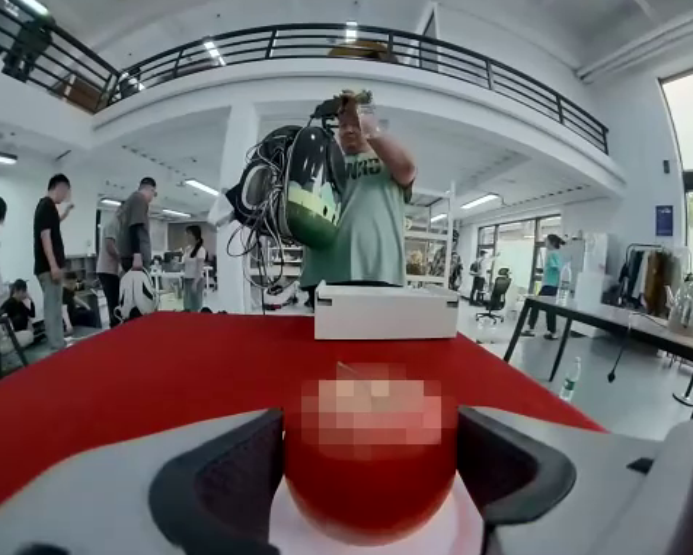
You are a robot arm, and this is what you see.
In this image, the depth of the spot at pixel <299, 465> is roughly six centimetres.
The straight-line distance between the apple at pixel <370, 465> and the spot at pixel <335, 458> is one centimetre.
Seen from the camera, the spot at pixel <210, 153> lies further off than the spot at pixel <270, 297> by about ninety-six centimetres.
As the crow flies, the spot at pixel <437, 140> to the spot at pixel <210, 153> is three hundred forty-nine centimetres.
